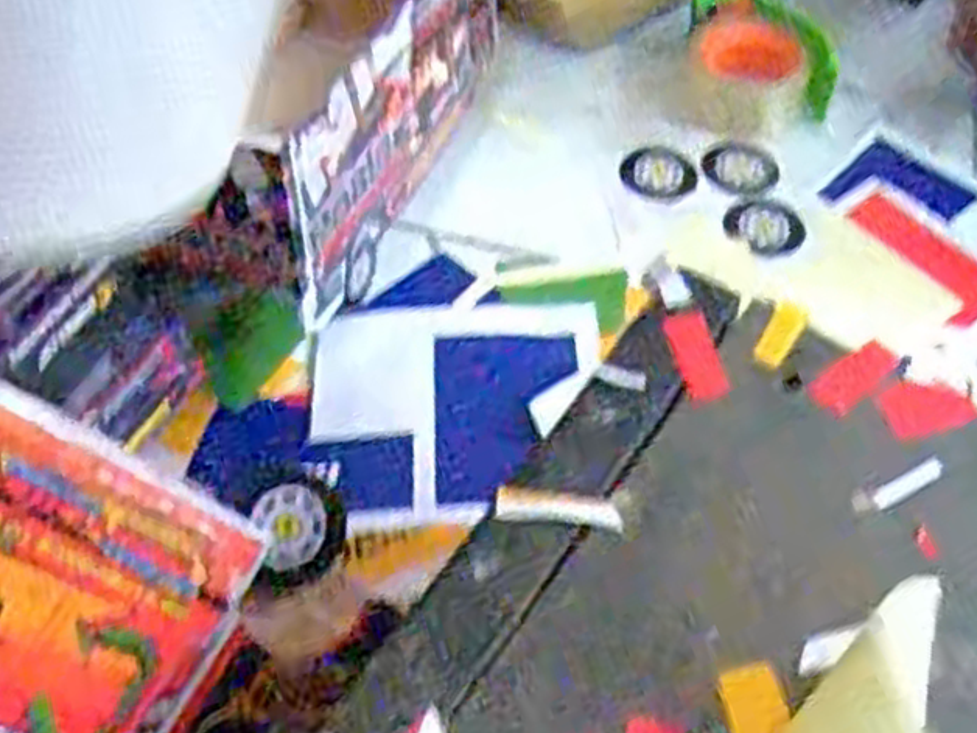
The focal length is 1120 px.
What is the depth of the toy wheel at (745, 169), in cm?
82.5
